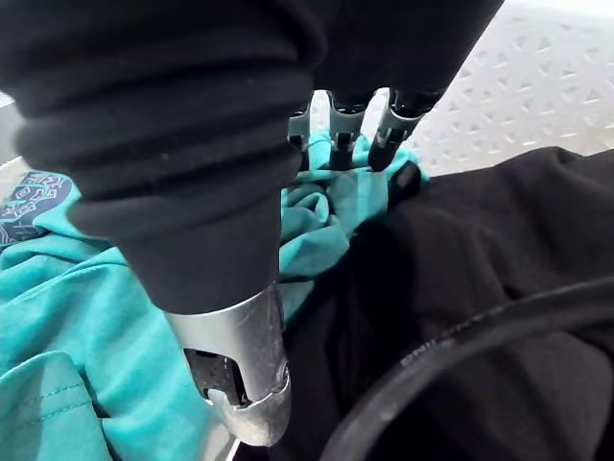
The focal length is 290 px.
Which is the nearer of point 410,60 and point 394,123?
point 410,60

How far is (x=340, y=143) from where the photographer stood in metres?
0.157

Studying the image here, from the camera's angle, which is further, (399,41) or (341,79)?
(341,79)

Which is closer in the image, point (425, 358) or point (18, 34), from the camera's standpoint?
point (18, 34)

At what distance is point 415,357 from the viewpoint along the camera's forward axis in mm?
115

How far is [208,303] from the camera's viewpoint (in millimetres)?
69

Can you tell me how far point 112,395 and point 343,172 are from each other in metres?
0.151

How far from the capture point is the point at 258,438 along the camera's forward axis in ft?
0.284

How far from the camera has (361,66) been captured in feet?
0.268

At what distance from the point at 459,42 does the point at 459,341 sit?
0.100 m

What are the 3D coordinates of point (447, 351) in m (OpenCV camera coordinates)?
(0.057, 0.042, 0.111)

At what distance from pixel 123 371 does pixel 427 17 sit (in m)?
0.152

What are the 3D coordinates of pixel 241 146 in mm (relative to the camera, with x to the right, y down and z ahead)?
(-11, -17, 53)

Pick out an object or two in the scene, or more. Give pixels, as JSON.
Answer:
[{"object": "black clothes", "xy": [498, 240]}]

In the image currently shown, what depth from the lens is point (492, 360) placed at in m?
0.116

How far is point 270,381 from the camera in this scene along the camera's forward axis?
0.080 meters

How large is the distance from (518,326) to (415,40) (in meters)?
0.112

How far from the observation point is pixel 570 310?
127mm
